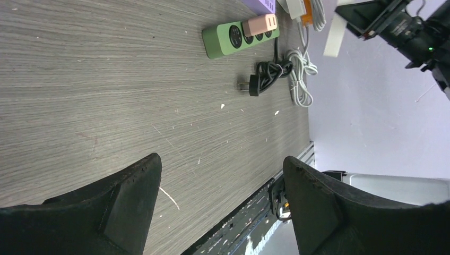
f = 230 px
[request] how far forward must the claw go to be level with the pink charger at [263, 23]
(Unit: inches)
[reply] 11.0
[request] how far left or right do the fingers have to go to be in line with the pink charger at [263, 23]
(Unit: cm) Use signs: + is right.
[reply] 6.4
